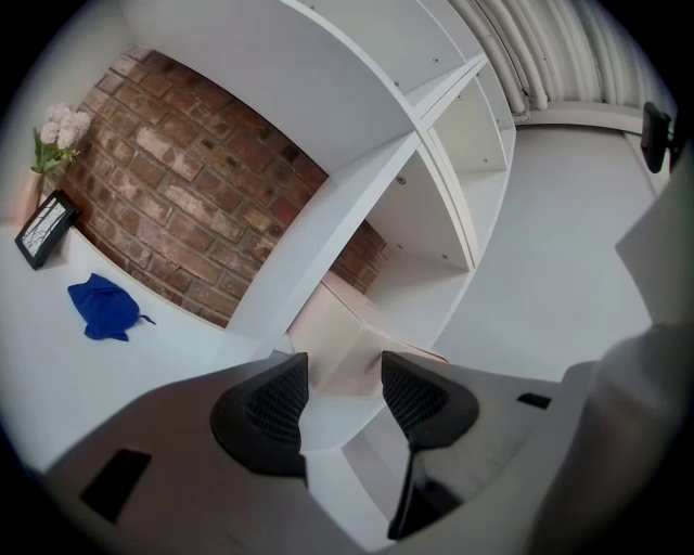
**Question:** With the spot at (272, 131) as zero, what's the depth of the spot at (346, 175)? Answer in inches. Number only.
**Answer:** -3.2

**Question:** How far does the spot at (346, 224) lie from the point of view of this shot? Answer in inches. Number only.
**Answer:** 5.0

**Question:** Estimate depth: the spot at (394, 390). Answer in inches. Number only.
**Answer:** 3.2

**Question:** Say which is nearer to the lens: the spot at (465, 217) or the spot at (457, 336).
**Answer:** spot at (465, 217)

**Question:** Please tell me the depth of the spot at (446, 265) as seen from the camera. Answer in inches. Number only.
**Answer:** 12.4

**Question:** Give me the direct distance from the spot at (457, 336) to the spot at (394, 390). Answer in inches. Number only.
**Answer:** 22.3

